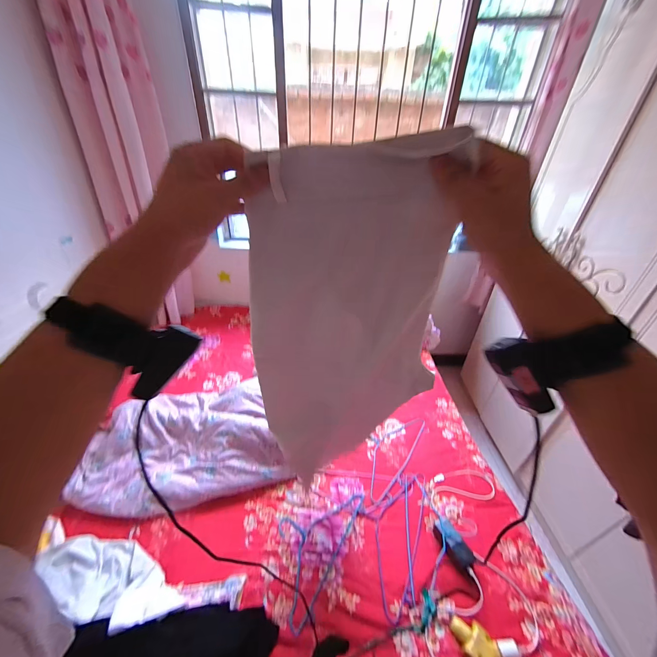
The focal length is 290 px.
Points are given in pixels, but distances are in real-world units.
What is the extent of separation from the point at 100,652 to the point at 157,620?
10.1 centimetres

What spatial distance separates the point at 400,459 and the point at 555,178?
196.3cm

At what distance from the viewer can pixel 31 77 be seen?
3.781 feet

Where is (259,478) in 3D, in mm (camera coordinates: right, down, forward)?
(-239, 517, 986)

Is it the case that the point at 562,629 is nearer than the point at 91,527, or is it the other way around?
the point at 562,629

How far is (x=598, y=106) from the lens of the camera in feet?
4.969

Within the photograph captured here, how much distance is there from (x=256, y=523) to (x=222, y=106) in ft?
6.479

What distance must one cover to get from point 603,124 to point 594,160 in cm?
17.4

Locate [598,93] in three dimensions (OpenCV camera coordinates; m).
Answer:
(1.407, -1.225, 1.493)

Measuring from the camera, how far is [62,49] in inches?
47.03

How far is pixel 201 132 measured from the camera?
145.6 cm

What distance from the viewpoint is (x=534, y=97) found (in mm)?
1424

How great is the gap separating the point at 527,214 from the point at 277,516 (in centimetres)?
105.0

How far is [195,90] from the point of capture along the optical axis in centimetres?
139.3

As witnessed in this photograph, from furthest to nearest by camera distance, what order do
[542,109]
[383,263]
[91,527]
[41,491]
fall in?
[542,109], [91,527], [383,263], [41,491]

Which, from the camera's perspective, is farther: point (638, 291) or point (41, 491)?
point (638, 291)

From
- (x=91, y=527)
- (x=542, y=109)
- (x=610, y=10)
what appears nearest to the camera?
(x=91, y=527)

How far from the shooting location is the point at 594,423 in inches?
9.67

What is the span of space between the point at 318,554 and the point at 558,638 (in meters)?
0.622

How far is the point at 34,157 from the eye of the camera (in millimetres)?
1204

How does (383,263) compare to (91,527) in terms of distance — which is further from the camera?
(91,527)

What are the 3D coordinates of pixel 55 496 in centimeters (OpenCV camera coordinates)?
(-21.3, 13.1, 22.5)

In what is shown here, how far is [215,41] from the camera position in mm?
1393
